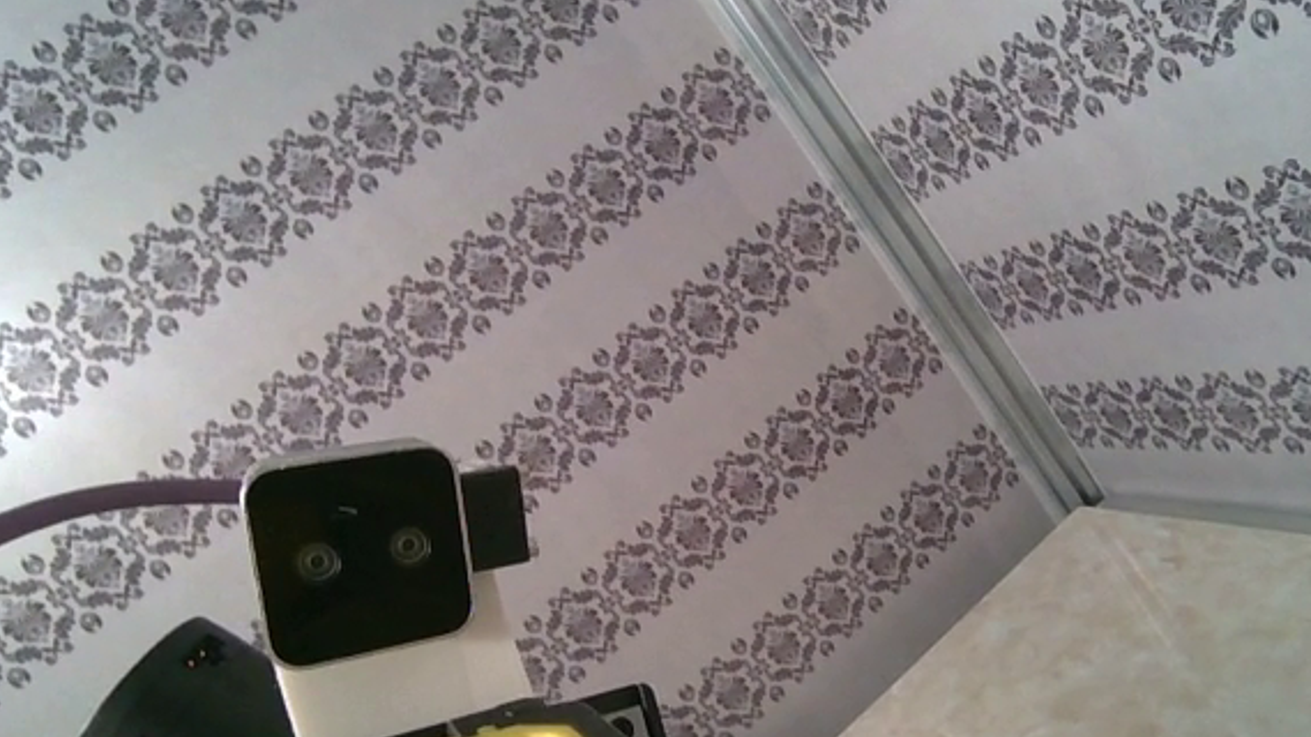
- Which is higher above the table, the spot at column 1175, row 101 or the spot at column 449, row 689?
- the spot at column 449, row 689
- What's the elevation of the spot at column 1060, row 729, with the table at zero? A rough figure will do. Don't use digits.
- zero millimetres
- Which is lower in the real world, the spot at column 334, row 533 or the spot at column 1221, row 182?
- the spot at column 1221, row 182
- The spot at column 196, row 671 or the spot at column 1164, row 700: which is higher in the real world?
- the spot at column 196, row 671
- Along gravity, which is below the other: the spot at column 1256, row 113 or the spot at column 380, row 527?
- the spot at column 1256, row 113
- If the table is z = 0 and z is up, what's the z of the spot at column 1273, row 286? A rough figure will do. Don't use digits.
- one hundred sixty-five millimetres
